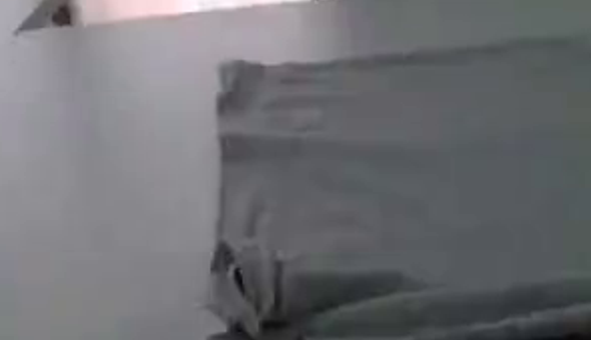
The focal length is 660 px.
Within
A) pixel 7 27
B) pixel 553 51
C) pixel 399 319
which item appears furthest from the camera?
pixel 7 27

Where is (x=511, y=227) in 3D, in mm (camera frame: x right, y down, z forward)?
(89, 24, 287)

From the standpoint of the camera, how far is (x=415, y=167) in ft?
1.10

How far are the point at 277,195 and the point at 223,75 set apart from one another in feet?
0.56

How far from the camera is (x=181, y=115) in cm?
43.9

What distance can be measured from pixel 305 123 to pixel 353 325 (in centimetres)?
17.5

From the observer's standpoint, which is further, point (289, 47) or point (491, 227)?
point (289, 47)

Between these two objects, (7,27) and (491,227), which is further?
(7,27)

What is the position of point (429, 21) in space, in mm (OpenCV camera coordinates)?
(106, -120, 553)

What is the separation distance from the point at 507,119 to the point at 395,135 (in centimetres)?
6.1

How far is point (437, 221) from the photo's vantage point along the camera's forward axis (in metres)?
0.29

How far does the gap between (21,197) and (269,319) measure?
0.19 metres

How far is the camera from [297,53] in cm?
51.8

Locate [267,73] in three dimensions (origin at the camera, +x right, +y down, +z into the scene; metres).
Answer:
(-0.021, -0.069, 0.472)

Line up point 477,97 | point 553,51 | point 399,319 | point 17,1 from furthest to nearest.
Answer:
point 17,1 → point 553,51 → point 477,97 → point 399,319

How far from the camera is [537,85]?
411 millimetres

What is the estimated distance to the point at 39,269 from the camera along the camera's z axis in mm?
305

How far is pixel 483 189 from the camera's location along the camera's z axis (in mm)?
315

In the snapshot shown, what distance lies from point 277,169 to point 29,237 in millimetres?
134

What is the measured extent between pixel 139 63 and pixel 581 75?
0.32 metres

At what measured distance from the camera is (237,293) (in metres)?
0.26

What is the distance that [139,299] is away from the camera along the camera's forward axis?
282 millimetres
